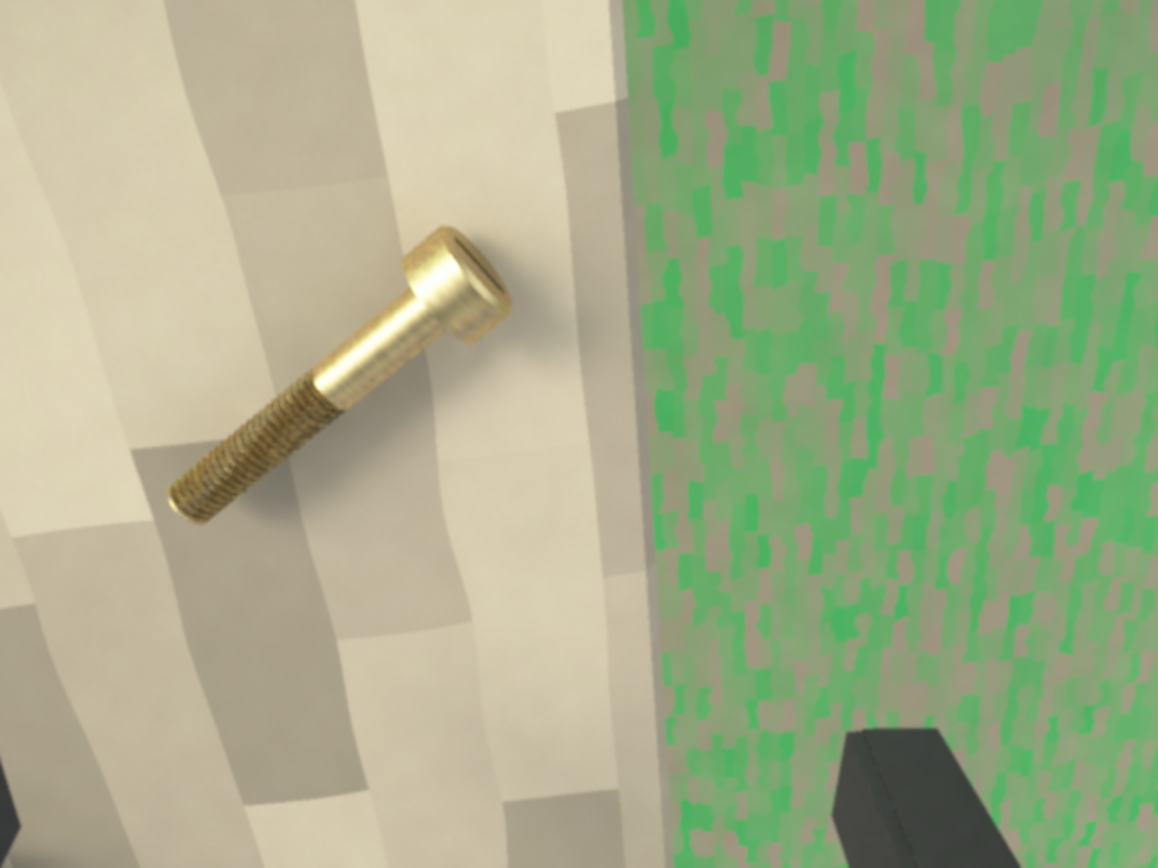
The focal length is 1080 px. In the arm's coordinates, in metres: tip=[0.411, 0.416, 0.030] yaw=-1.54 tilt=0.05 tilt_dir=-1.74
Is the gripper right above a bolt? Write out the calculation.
Bolt: pixel (395, 335)
Where the gripper would land: (433, 492)
Error right in the picture ≈ -0.003 m
Error up in the picture ≈ 0.032 m
Picture right, in the arm's axes = (cos(yaw), sin(yaw)) = (cos(-1.54), sin(-1.54)) = (0.031, -1.000)
Picture up, in the arm's axes = (-sin(yaw), cos(yaw)) = (1.000, 0.031)
Move = error right × picture right + error up × picture up = -0.003 × (0.031, -1.000) + 0.032 × (1.000, 0.031) = (0.032, 0.004) m
Goal = tip + move = (0.411, 0.416) + (0.032, 0.004) = (0.443, 0.420) m
Length of the move = √(0.032² + 0.004²) = 0.032 m
Lined up (within 0.02 m)? 0.032 ≥ 0.02, so no
